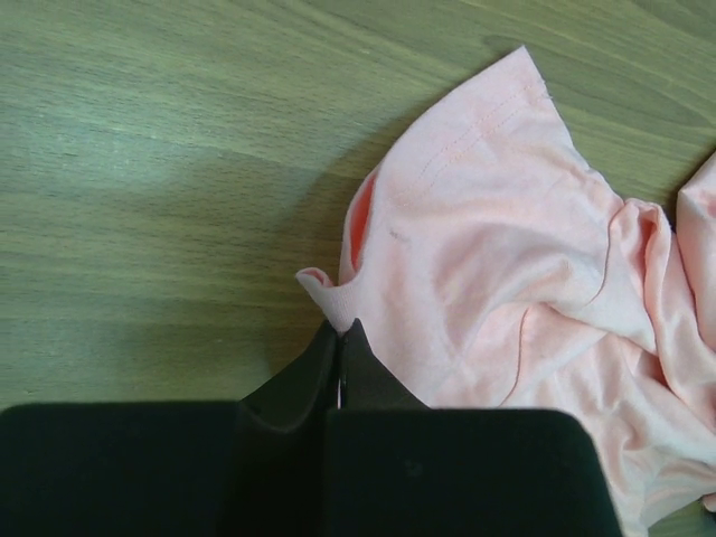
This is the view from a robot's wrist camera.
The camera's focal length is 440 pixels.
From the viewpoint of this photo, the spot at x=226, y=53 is 6.1 inches away.
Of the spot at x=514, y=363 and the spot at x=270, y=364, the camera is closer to the spot at x=270, y=364.
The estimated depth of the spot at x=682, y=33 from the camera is 8.9 inches.
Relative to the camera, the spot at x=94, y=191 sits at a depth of 5.8 inches.
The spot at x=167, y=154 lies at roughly 6.1 inches from the camera.
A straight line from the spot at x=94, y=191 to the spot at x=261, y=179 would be 2.2 inches long.
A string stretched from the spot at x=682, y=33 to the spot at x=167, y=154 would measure 10.3 inches.
